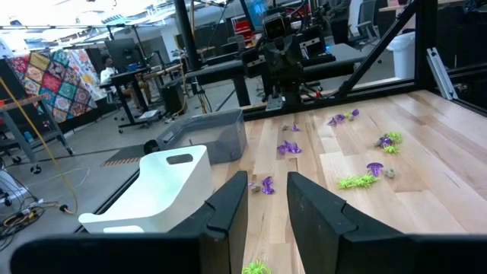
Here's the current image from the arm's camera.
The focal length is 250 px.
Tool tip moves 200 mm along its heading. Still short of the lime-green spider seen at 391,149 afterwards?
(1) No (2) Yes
2
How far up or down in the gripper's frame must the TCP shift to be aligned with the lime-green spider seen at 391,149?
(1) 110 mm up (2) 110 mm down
2
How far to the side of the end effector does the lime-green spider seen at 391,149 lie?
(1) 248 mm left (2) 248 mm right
2
